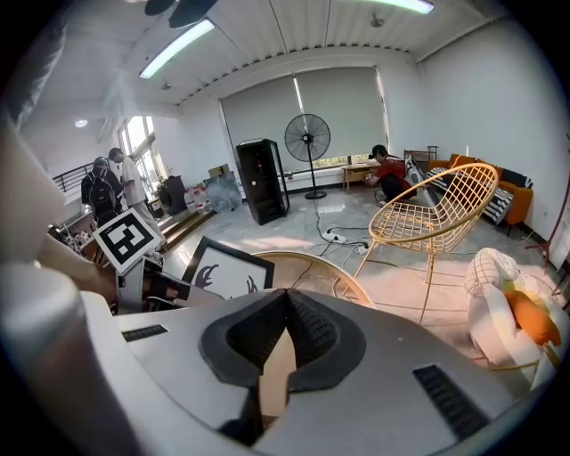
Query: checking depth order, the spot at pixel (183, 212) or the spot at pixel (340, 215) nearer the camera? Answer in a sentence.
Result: Of the spot at pixel (183, 212) and the spot at pixel (340, 215), the camera is closer to the spot at pixel (340, 215).
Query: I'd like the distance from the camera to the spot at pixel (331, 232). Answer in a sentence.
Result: From the viewpoint of this photo, the spot at pixel (331, 232) is 4.4 feet away.
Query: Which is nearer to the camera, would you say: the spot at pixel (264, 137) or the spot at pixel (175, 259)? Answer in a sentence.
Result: The nearer to the camera, of the spot at pixel (264, 137) and the spot at pixel (175, 259), is the spot at pixel (175, 259).
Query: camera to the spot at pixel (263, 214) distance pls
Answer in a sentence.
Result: Along the camera's viewing axis, the spot at pixel (263, 214) is 6.2 feet out.
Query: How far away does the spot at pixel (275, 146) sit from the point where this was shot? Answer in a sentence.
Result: The spot at pixel (275, 146) lies at roughly 5.9 feet from the camera.
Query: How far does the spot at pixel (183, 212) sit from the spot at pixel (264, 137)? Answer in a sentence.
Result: Between the spot at pixel (264, 137) and the spot at pixel (183, 212), the distance is 8.8 feet.
